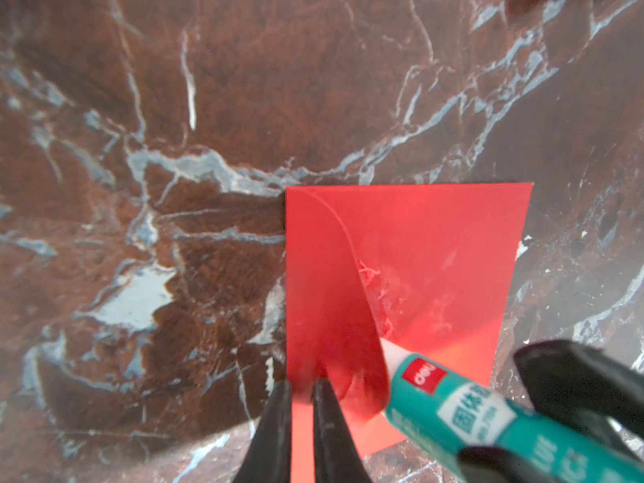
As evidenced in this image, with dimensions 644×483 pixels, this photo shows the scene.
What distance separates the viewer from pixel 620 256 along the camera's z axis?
0.178m

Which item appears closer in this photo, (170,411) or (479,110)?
(170,411)

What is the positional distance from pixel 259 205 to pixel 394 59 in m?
0.061

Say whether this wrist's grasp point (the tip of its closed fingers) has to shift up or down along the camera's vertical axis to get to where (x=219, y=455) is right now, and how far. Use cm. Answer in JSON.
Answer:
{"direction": "down", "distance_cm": 2.0}

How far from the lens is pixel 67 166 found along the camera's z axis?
0.191ft

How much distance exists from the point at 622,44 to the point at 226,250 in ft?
0.630

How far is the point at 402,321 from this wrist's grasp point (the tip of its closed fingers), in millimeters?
45

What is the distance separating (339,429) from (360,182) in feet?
0.223

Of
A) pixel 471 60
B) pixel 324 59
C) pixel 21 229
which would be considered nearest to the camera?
pixel 21 229

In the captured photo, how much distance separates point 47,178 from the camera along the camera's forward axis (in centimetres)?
5.7

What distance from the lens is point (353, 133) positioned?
3.41 inches

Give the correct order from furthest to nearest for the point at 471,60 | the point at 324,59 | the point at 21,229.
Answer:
the point at 471,60, the point at 324,59, the point at 21,229

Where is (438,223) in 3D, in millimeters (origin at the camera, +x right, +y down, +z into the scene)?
(44, -7, 106)

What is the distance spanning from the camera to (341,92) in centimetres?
8.2

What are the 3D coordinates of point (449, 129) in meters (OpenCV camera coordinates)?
(0.046, -0.038, 0.102)

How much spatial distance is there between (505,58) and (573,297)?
0.135 m

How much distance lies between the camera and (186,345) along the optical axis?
7.9cm

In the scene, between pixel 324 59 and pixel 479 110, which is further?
pixel 479 110

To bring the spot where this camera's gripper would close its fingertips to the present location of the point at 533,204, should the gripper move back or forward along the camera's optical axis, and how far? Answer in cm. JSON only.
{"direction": "forward", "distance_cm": 3.7}

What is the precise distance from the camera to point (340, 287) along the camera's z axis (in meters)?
0.092

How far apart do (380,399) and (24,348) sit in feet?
0.325

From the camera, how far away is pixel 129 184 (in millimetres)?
64

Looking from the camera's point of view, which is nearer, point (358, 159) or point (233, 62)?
point (233, 62)

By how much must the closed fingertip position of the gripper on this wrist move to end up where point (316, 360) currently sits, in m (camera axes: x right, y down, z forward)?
(0.005, -0.011, 0.001)

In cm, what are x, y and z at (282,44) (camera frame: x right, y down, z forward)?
(-1.1, -5.0, 7.2)

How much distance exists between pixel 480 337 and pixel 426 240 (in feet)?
0.209

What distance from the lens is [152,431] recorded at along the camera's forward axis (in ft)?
0.264
